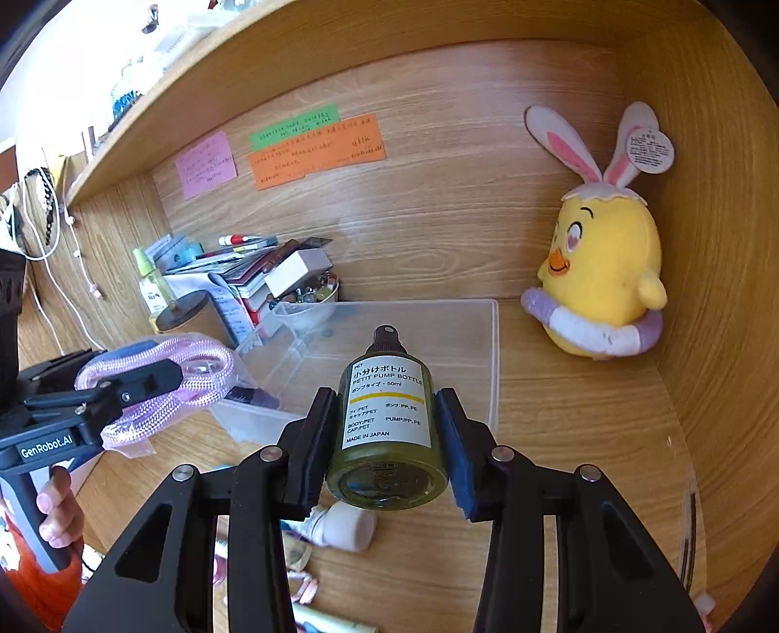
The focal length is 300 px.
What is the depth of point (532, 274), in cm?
37.4
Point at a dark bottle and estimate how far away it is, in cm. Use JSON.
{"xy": [388, 462], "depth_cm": 8.0}
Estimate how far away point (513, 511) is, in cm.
5.4
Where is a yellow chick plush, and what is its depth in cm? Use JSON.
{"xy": [599, 275], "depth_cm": 20.7}
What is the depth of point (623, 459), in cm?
17.3
